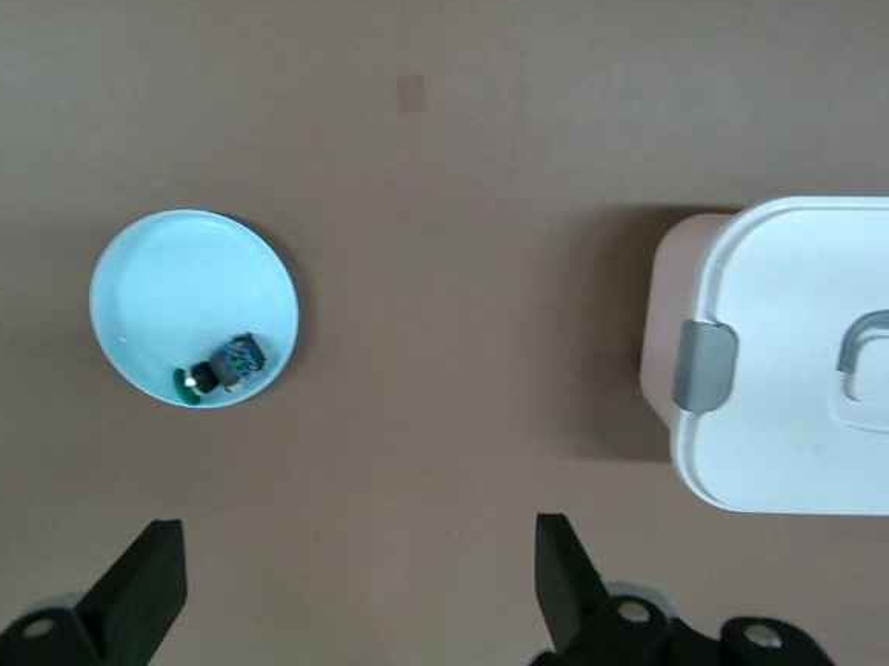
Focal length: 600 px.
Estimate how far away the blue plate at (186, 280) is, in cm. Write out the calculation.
Real size: about 18.7 cm
Edges: (89, 309), (297, 309)
Size in the image = 297 - 89 = 208 px
Depth = focal length * real size / size in the image = 600 * 18.7 / 208 = 53.9 cm
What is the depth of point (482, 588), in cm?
63.1
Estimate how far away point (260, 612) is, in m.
0.634
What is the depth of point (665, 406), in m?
0.483
